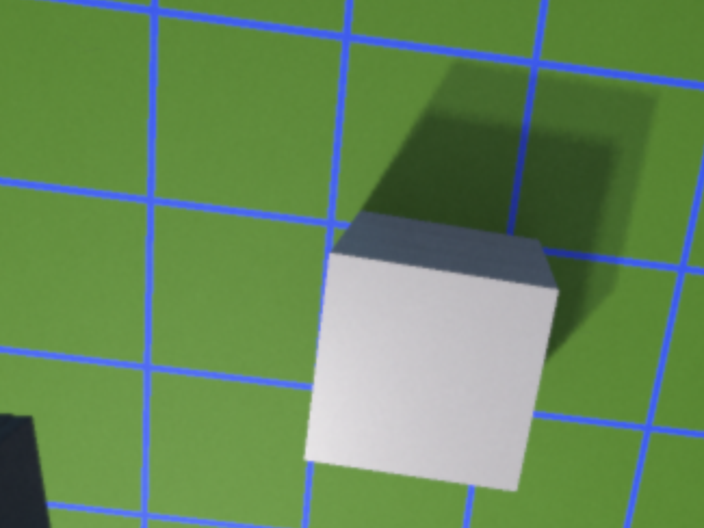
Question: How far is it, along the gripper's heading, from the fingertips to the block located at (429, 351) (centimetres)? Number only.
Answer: 9.9

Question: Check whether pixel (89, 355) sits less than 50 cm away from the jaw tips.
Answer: yes

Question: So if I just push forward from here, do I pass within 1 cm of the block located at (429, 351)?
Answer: no

